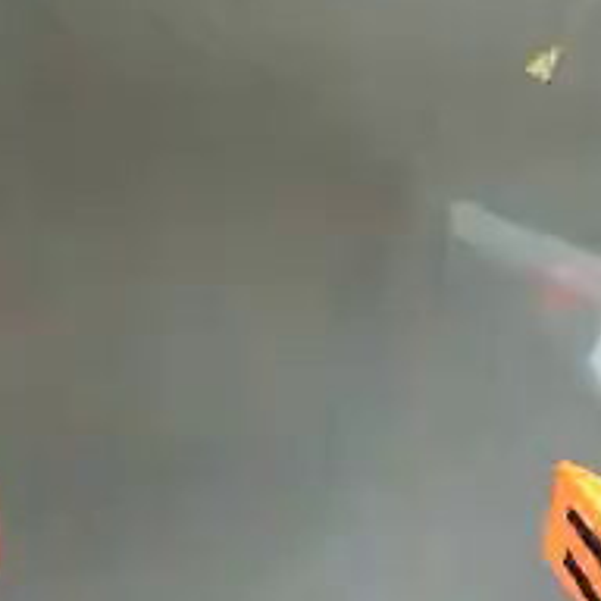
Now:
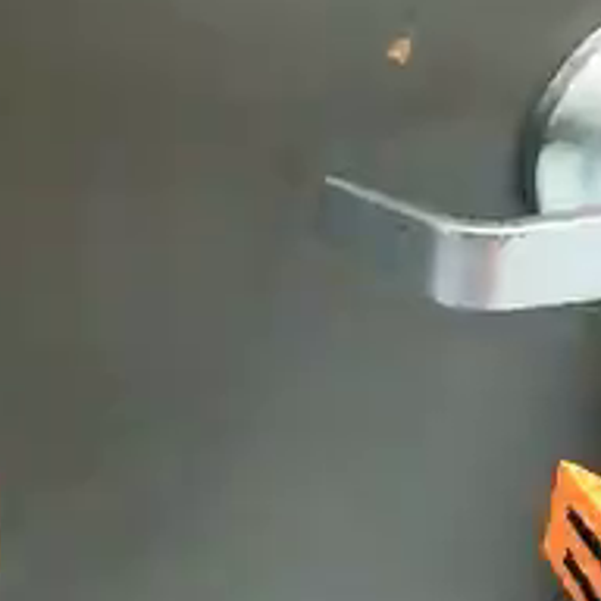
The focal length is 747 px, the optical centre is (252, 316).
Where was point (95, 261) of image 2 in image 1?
[163, 317]
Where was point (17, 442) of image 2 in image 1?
[63, 521]
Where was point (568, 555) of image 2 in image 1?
on the gripper
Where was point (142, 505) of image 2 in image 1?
[203, 588]
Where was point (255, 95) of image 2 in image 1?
[366, 120]
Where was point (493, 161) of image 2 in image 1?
out of view
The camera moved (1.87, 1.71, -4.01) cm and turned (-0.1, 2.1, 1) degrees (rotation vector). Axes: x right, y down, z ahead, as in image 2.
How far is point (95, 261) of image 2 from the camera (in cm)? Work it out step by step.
Match in image 1: (163, 317)
Lens distortion: small
With the camera's turn undone = (163, 317) rotated by (0.1, -2.1, -1) degrees = (135, 317)
Disparity in y = 317 - 261 = 56 px
Pixels from centre = 317 - 316 = 1 px
Depth = (focal length * move down - pixels from centre * move ahead) / disparity = (747 * 1.71 - 1 * (-4.01)) / 56 = (1277.37 - (-4.01)) / 56 = 1281.38 / 56 = 22.9 cm
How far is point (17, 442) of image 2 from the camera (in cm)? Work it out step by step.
Match in image 1: (63, 521)
Lens distortion: small
With the camera's turn undone = (63, 521) rotated by (0.1, -2.1, -1) degrees = (37, 525)
Disparity in y = 525 - 442 = 83 px
Pixels from centre = 525 - 316 = 209 px
Depth = (focal length * move down - pixels from centre * move ahead) / disparity = (747 * 1.71 - 209 * (-4.01)) / 83 = (1277.37 - (-838.09)) / 83 = 2115.46 / 83 = 25.5 cm
